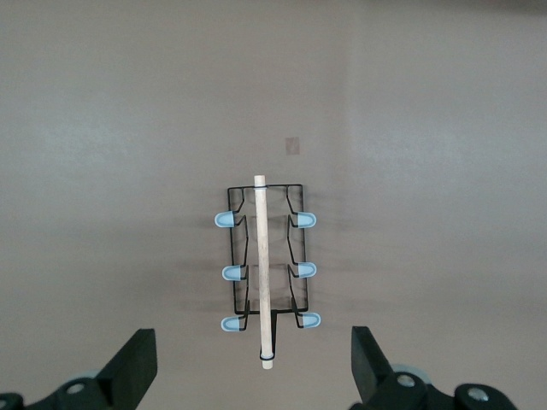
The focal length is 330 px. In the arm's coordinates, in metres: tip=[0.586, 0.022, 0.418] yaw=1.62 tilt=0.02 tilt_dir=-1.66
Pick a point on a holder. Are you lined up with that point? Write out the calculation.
Holder: at (307, 270)
Going straight down, the gripper lands at: (276, 223)
Offset right in the picture ≈ 0.045 m
Offset up in the picture ≈ -0.045 m
Picture right, in the arm's axes = (cos(yaw), sin(yaw)) = (cos(1.62), sin(1.62)) = (-0.049, 0.999)
Picture up, in the arm's axes = (-sin(yaw), cos(yaw)) = (-0.999, -0.049)
Move = offset right * picture right + offset up * picture up = 0.045 * (-0.049, 0.999) + (-0.045) * (-0.999, -0.049) = (0.043, 0.047) m
Target = tip + move = (0.586, 0.022) + (0.043, 0.047) = (0.629, 0.069) m
Length of the move = sqrt(0.043^2 + 0.047^2) = 0.064 m
Lined up (within 0.02 m)? 0.064 >= 0.02, so no
